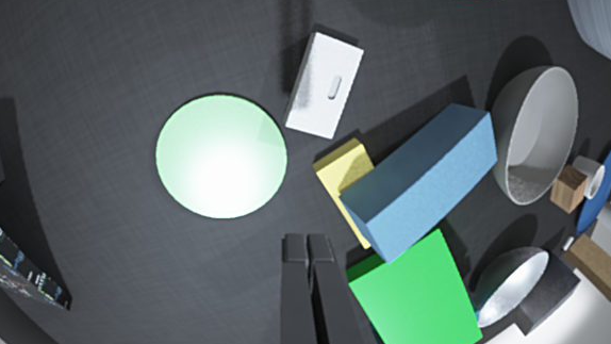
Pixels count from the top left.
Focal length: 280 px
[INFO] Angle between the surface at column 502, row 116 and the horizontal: 72°
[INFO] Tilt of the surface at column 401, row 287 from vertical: 62°
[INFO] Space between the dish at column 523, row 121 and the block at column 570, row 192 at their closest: 3.8in
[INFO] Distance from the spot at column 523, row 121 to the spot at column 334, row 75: 9.0in
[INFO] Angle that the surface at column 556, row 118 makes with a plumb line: 25°
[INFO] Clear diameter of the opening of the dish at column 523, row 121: 5.4in
